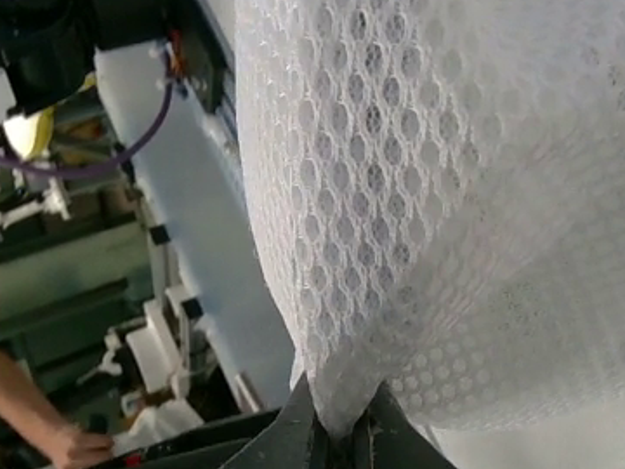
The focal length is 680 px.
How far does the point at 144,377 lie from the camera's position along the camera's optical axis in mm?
1189

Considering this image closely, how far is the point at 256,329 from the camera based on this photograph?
70.8 centimetres

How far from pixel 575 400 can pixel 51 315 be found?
574.6cm

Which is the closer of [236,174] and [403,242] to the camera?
[403,242]

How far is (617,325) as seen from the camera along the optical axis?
0.12 metres

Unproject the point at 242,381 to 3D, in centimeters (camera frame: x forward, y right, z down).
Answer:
(87.7, -9.0, 19.0)

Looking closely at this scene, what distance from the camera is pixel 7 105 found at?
1.654 feet

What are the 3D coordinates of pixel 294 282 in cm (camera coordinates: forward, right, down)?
(10.3, -0.3, 0.7)

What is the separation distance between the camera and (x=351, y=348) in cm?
10.0

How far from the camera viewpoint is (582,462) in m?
0.26

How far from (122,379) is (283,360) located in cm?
64.6

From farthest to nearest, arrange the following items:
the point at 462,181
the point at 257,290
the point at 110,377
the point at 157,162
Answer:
the point at 110,377
the point at 157,162
the point at 257,290
the point at 462,181

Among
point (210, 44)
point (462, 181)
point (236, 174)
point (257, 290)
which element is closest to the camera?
point (462, 181)

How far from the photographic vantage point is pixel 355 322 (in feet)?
0.32

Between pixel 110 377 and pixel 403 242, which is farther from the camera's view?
pixel 110 377

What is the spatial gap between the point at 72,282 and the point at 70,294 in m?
0.10

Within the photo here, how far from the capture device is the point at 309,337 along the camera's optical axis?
0.10m

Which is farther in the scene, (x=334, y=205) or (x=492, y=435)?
(x=492, y=435)

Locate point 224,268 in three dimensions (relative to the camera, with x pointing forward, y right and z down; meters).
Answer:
(0.736, -0.092, 0.037)

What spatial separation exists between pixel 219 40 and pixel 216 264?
0.32 metres

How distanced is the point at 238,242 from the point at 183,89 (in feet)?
0.48

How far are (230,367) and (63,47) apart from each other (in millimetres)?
524

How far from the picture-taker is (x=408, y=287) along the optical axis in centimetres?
9.3
